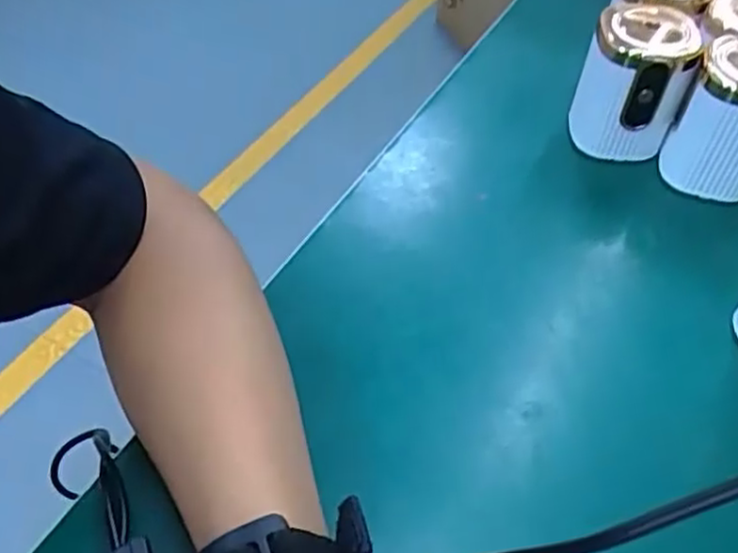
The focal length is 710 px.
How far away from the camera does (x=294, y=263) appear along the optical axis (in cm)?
38.6

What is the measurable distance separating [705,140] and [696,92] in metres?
0.029

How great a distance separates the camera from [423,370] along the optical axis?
0.461m

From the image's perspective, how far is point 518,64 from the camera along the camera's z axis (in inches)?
20.24

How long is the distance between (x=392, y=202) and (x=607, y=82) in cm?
14.2

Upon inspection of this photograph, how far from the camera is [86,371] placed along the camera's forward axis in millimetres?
1167

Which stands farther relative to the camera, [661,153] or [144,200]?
[661,153]

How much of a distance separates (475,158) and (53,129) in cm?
25.7

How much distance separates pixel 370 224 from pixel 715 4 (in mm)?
248

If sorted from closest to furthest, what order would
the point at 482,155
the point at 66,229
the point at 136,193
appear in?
1. the point at 66,229
2. the point at 136,193
3. the point at 482,155

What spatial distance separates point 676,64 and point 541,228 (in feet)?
0.389

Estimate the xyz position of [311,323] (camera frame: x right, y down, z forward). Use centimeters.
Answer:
(-3.4, 2.8, 42.3)

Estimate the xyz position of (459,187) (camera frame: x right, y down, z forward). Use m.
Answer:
(0.056, -0.055, 0.440)

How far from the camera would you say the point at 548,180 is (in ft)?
1.475

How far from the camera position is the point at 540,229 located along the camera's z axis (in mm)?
451

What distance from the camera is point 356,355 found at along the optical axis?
448mm

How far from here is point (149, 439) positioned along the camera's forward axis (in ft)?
0.894

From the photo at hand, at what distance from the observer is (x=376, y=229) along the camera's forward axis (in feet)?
1.395

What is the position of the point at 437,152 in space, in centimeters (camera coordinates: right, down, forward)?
(4.2, -7.7, 44.4)

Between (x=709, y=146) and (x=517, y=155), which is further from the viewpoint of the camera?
(x=517, y=155)

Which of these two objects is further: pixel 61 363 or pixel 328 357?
pixel 61 363

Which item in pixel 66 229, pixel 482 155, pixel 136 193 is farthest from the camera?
pixel 482 155
